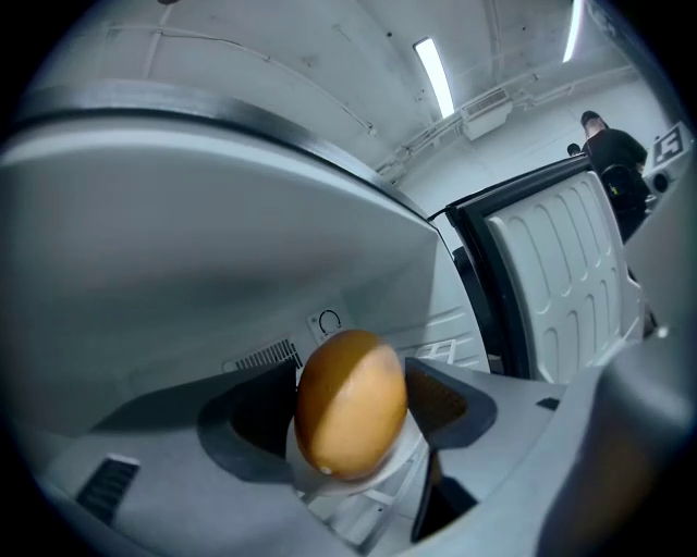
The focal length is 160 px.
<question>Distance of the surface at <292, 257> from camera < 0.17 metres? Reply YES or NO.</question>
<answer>YES</answer>
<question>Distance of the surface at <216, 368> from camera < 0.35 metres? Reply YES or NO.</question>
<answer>YES</answer>
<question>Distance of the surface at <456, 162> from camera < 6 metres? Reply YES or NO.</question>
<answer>YES</answer>
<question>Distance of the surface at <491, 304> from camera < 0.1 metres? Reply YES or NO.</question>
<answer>NO</answer>
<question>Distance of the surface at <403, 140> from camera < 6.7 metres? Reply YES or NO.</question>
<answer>YES</answer>
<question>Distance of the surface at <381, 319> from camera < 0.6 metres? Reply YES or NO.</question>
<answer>YES</answer>
